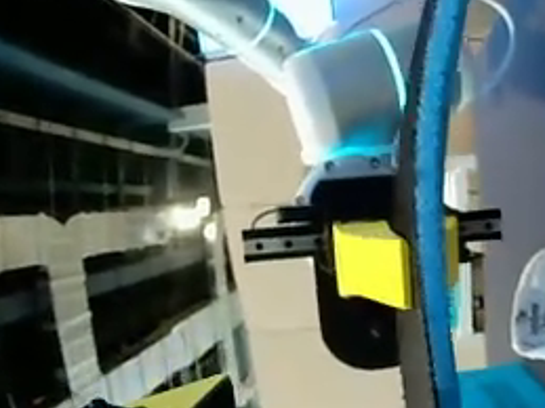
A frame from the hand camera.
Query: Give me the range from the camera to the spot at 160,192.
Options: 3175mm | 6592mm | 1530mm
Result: 6592mm
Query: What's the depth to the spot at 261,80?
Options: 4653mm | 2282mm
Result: 2282mm
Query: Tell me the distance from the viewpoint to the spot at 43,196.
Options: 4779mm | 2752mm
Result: 4779mm
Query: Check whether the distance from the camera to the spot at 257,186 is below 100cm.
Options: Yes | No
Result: No
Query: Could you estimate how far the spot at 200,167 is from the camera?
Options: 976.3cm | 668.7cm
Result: 668.7cm
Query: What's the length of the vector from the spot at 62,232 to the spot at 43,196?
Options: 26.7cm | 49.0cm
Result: 49.0cm
